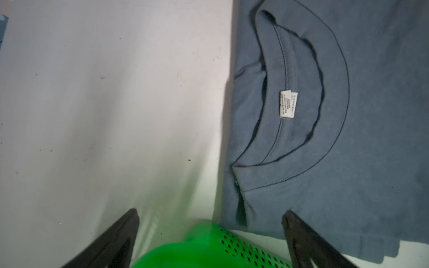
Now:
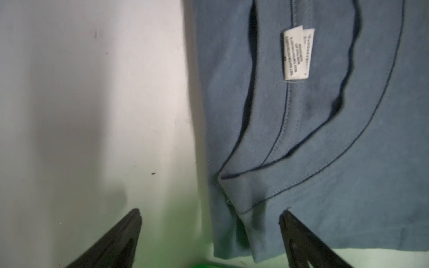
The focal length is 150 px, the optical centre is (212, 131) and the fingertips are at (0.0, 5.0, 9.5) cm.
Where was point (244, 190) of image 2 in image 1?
[247, 176]
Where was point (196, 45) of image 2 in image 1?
[232, 90]
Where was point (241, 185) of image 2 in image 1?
[245, 173]
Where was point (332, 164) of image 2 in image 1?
[305, 172]
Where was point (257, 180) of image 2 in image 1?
[256, 172]
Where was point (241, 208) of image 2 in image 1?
[244, 187]
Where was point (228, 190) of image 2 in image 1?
[237, 174]
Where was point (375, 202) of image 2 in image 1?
[336, 208]
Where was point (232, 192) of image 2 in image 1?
[240, 176]
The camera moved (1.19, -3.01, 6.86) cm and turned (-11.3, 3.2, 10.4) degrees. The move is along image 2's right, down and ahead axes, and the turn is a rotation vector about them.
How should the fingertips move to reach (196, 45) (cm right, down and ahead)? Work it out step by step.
In image 1: (232, 90)
Lens distortion: small
Without the rotation = (232, 90) rotated by (11.3, -3.2, -10.4) degrees = (214, 54)
Disparity in x = 214 - 196 = 18 px
Pixels from centre = 214 - 212 = 2 px
Depth = (focal length * move right - pixels from centre * move ahead) / disparity = (150 * 1.19 - 2 * 6.86) / 18 = (178.5 - 13.72) / 18 = 164.78 / 18 = 9.2 cm
Right of the camera ~ -1.0 cm
Down from the camera ~ -4.9 cm
Offset = (right, down, depth) - fingertips = (-1.0, -4.9, 9.2) - (0.0, 5.0, 9.5) = (-1.0, -9.9, -0.3) cm
Between the fingers? no
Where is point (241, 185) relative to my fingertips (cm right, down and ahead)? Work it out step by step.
In image 1: (245, 173)
Lens distortion: small
Without the rotation = (245, 173) rotated by (11.3, -3.2, -10.4) degrees = (240, 137)
Disparity in y = 137 - 185 = -48 px
Pixels from centre = 137 - 131 = 6 px
Depth = (focal length * move down - pixels from centre * move ahead) / disparity = (150 * (-3.01) - 6 * 6.86) / (-48) = (-451.5 - 41.16) / (-48) = -492.66 / (-48) = 10.3 cm
Right of the camera ~ 2.0 cm
Down from the camera ~ 3.4 cm
Offset = (right, down, depth) - fingertips = (2.0, 3.4, 10.3) - (0.0, 5.0, 9.5) = (2.0, -1.6, 0.8) cm
Between the fingers? maybe
